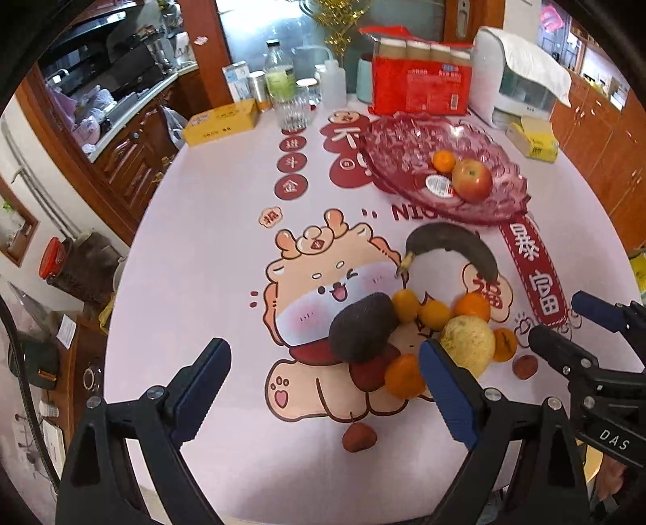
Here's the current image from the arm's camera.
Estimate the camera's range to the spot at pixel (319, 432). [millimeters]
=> 217 mm from the camera.
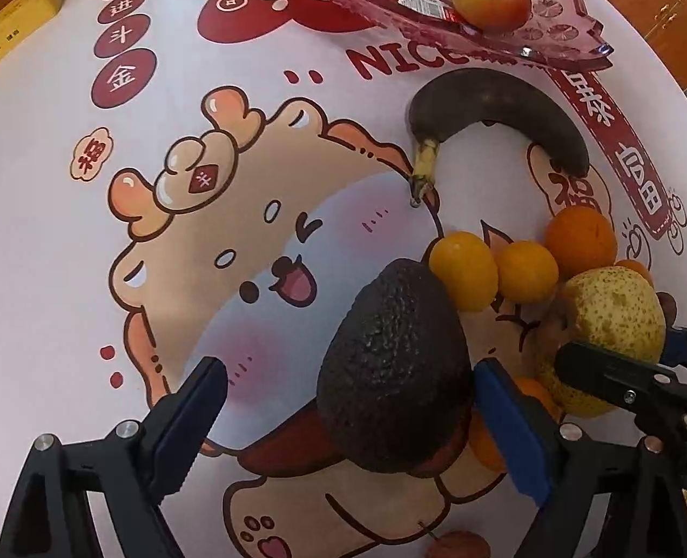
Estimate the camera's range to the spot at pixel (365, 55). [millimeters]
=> 185 mm from the camera.
